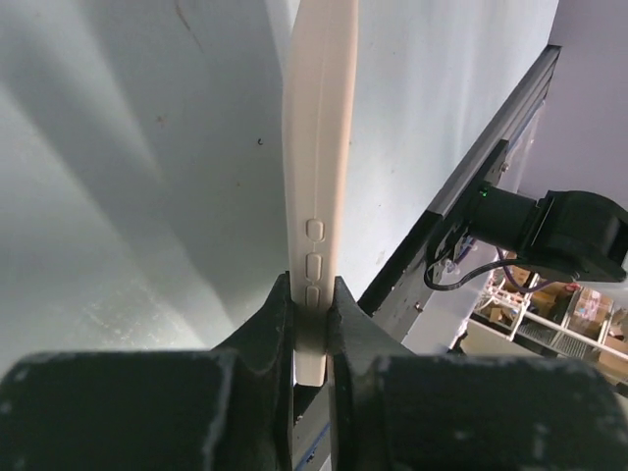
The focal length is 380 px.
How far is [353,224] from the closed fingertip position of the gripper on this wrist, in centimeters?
9.6

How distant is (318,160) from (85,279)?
8.3cm

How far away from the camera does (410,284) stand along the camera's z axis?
381 mm

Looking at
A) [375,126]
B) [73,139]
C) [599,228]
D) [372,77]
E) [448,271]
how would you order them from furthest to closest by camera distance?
[448,271]
[599,228]
[375,126]
[372,77]
[73,139]

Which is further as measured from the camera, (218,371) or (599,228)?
(599,228)

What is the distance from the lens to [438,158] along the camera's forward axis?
0.32 metres

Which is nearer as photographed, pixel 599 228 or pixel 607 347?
pixel 599 228

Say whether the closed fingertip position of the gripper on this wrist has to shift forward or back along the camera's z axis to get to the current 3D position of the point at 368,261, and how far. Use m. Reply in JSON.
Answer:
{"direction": "forward", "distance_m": 0.132}

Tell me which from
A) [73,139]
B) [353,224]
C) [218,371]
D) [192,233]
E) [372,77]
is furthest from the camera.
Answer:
[353,224]

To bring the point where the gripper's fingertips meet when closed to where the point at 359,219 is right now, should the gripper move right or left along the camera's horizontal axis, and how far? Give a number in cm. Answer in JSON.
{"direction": "right", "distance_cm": 2.8}

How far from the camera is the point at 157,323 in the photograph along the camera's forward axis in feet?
0.46

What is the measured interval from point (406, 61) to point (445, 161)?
142 millimetres

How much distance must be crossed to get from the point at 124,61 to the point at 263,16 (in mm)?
52

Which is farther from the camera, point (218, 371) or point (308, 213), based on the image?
point (308, 213)

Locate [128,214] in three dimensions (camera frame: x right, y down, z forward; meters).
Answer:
(-0.057, -0.007, 0.115)

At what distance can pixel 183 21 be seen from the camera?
10.6 centimetres

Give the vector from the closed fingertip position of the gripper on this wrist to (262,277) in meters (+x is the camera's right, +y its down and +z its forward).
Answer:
(-0.024, 0.001, 0.034)

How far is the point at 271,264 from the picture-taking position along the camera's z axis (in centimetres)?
18.4

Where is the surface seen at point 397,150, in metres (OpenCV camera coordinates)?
(0.053, -0.057, 0.250)

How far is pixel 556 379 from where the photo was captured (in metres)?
0.03

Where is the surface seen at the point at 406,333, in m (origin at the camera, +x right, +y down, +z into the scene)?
(0.102, 0.108, 0.439)

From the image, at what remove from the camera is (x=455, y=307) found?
27.05 inches

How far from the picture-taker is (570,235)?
0.36 meters

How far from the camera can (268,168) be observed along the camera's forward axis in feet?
0.52

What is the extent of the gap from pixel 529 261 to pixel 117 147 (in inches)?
15.49

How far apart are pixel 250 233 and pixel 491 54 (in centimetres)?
28.7

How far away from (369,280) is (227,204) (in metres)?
0.17
